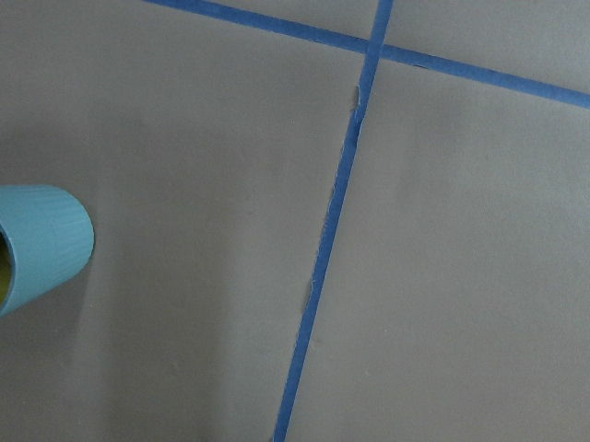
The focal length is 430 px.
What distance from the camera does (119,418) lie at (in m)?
0.350

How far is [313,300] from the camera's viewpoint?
33.8 cm

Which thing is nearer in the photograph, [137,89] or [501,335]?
[137,89]

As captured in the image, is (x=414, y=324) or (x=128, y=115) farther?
(x=414, y=324)

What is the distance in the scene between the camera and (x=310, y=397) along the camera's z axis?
349mm

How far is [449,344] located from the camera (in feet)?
1.129

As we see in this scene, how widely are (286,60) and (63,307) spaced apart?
0.849ft

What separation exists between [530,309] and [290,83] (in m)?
0.260

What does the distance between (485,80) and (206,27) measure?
0.685 ft

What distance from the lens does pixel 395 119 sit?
0.319 meters

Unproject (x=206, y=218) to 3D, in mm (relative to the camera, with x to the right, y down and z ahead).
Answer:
(-69, -1, 328)

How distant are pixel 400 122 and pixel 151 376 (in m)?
0.281

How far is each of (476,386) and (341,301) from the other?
0.134 m

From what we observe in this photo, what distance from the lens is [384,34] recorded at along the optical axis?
1.019 ft

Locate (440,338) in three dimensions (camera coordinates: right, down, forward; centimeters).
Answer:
(11.7, 9.6, 34.3)

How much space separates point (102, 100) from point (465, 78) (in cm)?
26.9

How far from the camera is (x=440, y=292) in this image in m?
0.338

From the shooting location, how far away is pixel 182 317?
0.339 metres

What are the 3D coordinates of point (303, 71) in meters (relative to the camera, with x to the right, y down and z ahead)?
(0.006, -0.109, 0.314)

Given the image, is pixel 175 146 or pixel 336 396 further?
pixel 336 396

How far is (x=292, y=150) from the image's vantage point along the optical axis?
32.1cm
